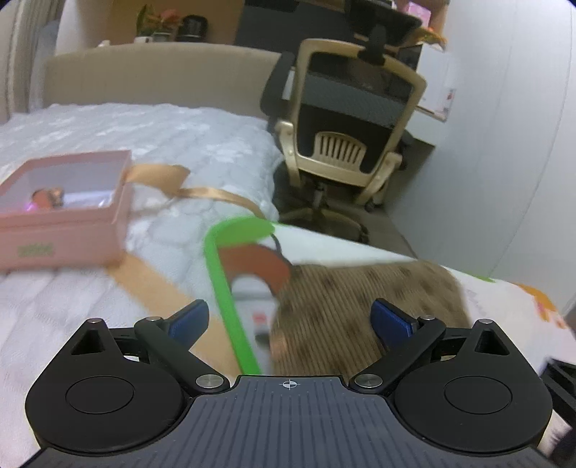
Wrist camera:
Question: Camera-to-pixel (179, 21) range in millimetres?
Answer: 1140

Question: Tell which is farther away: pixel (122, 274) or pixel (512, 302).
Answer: pixel (512, 302)

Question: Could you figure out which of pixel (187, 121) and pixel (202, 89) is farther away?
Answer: pixel (202, 89)

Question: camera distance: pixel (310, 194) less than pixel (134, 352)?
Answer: nope

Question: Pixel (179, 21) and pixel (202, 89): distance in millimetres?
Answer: 708

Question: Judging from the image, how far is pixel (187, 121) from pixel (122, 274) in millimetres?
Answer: 753

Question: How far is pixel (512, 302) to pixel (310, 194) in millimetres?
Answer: 1072

